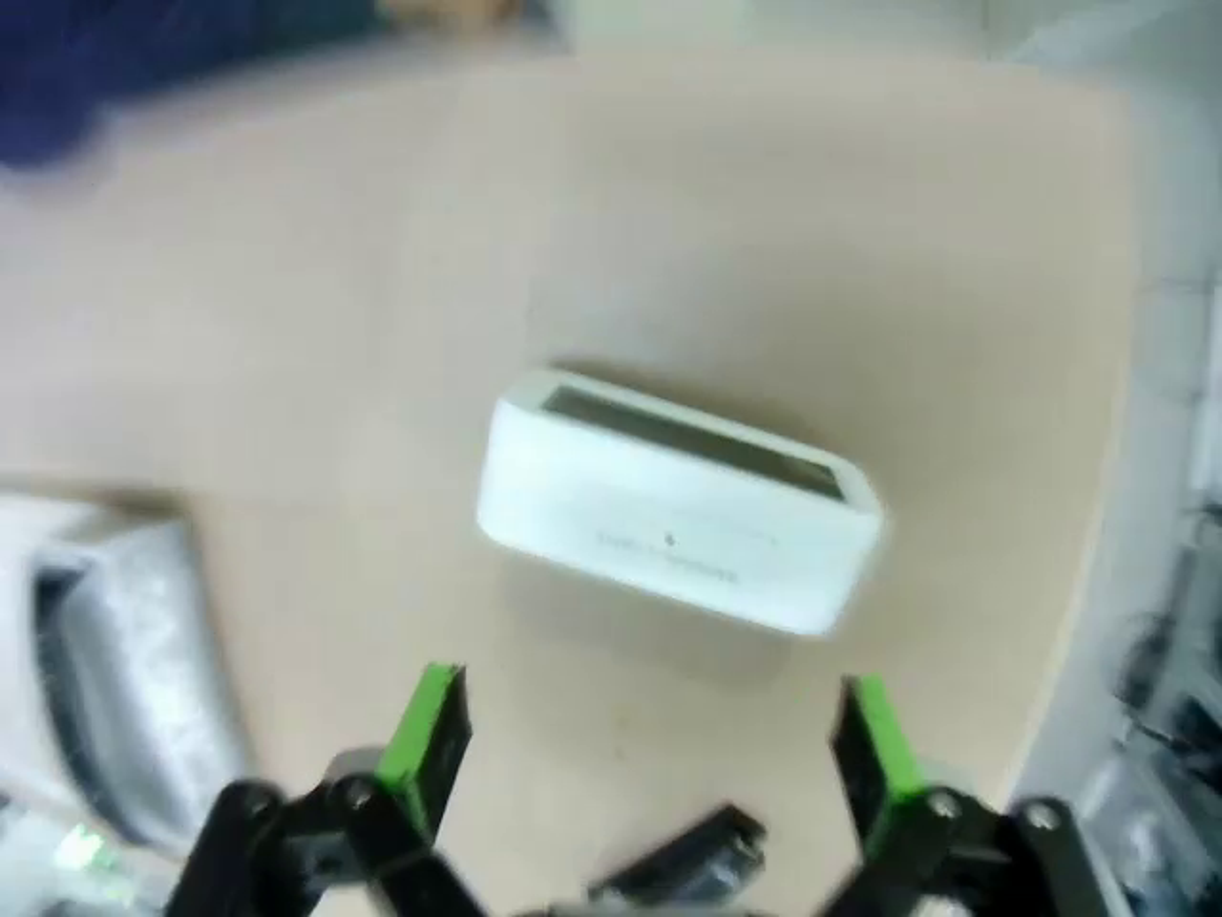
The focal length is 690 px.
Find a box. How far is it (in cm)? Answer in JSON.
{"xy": [678, 501], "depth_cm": 21.5}
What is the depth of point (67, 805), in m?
0.459
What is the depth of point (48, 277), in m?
0.297
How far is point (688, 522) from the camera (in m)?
0.217
